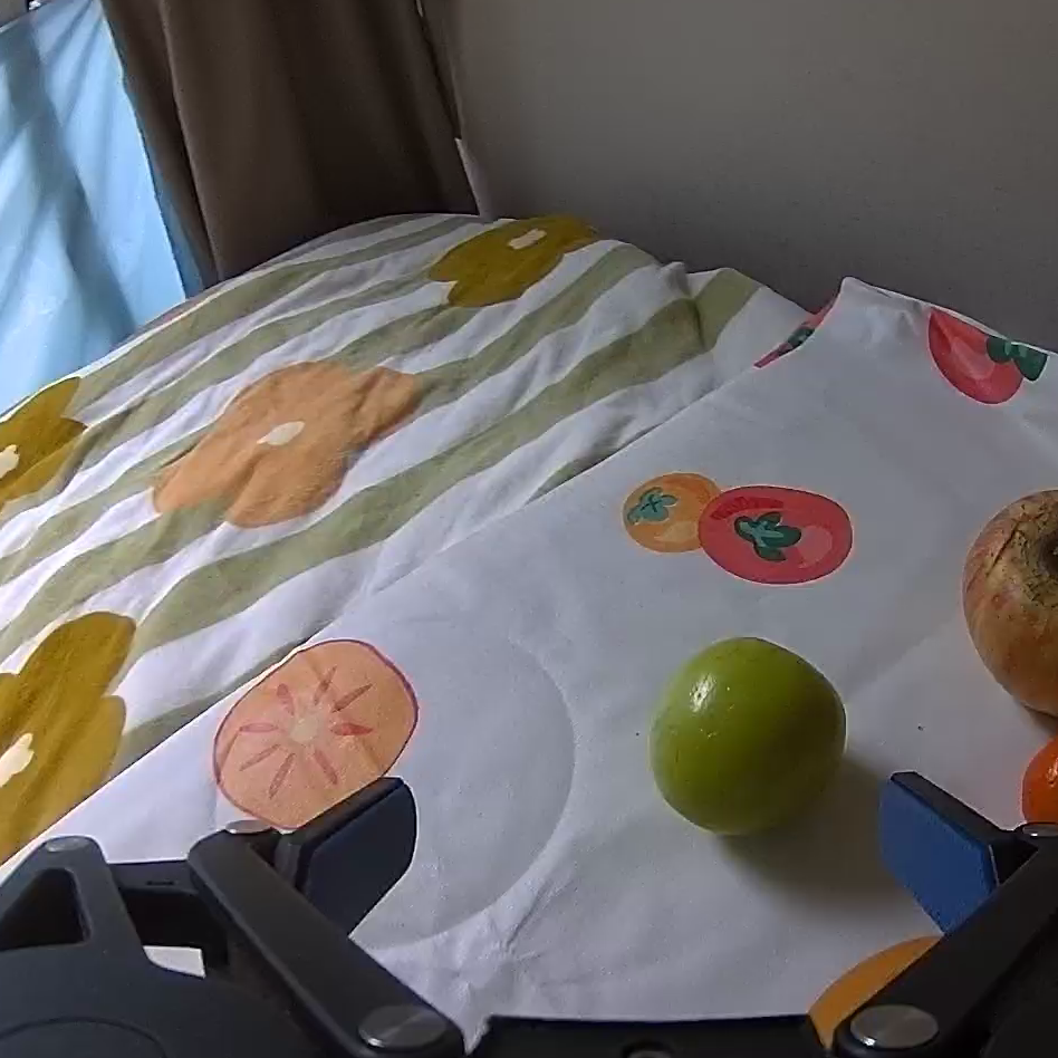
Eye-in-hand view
the fruit-print cloth at 886,426 is the destination; in depth from the camera, the green fruit at 748,736 goes farther
Sliding the green fruit at 748,736 over to the fruit-print cloth at 886,426 would move it in the image in this vertical direction: up.
With the camera unmoved, the horizontal direction the green fruit at 748,736 must move in to be centred is left.
